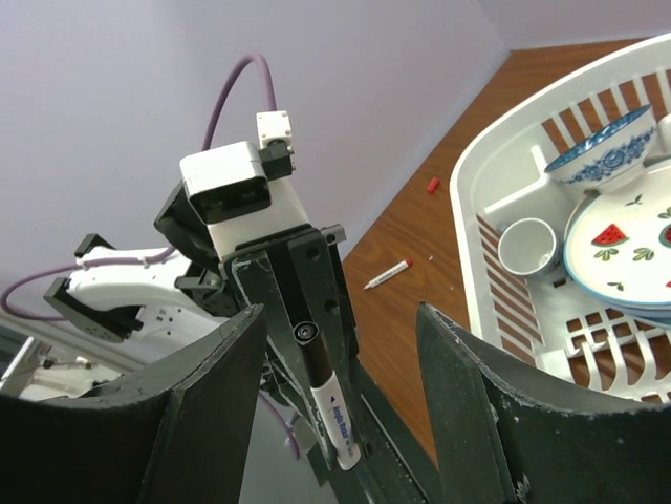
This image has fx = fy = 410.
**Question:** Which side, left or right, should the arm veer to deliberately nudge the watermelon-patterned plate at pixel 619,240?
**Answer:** right

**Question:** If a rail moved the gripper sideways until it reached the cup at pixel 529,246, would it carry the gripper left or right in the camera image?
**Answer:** right

